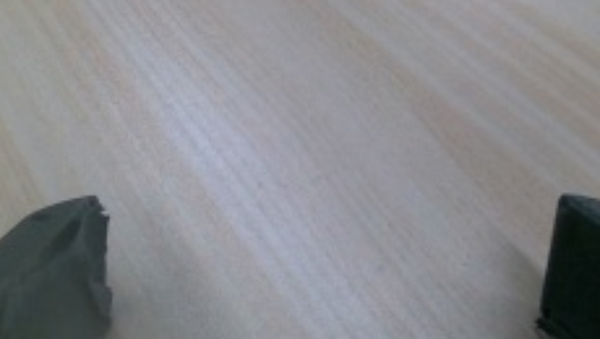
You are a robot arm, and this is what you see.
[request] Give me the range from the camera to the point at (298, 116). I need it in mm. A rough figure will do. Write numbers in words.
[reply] One hundred twenty-six millimetres
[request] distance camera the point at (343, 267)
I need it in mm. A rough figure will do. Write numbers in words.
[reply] One hundred eight millimetres
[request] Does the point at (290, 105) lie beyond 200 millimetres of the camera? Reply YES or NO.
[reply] NO
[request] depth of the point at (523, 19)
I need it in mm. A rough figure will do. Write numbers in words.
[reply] One hundred forty-three millimetres
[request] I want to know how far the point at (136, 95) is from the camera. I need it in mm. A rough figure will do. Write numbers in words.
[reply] One hundred twenty-eight millimetres
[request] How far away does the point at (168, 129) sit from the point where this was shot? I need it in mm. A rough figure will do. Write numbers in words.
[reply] One hundred twenty-three millimetres
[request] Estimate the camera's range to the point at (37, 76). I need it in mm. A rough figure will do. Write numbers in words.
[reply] One hundred twenty-nine millimetres
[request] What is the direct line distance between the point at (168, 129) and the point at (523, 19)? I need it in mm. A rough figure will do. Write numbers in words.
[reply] Ninety millimetres
